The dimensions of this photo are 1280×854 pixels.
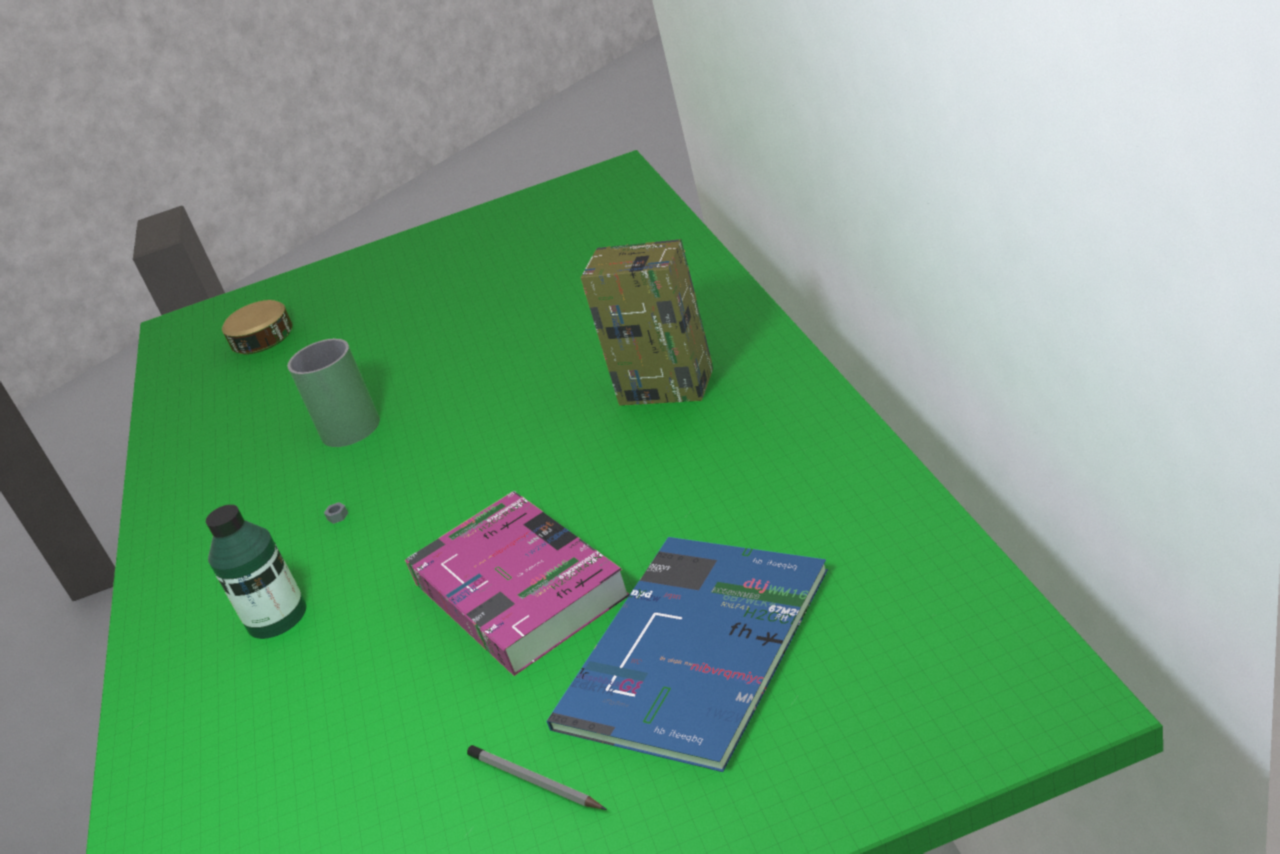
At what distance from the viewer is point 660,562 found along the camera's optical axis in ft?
3.637

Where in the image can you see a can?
(257, 327)

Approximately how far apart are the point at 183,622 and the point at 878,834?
0.706 meters

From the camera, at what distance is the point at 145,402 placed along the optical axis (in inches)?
63.95

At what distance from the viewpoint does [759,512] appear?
1.151 meters

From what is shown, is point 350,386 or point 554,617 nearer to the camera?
point 554,617

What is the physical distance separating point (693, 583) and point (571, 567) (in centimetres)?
10.7

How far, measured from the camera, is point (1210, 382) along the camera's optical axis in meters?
0.804

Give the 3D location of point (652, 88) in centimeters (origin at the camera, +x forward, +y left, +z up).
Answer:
(489.2, -4.8, 128.7)

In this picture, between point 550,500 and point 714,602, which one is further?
point 550,500

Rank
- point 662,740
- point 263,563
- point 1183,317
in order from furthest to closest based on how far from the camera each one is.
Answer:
1. point 263,563
2. point 662,740
3. point 1183,317

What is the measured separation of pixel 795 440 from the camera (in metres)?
1.227

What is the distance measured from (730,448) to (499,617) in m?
0.300

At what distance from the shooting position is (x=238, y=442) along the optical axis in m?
1.483

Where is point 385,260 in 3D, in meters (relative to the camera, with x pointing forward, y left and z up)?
(1.808, 0.358, 0.234)

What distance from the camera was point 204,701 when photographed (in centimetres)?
112.2

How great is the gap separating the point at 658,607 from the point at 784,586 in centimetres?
10.5

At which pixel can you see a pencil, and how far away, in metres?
(533, 777), 0.949 metres

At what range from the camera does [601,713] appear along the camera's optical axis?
3.214ft
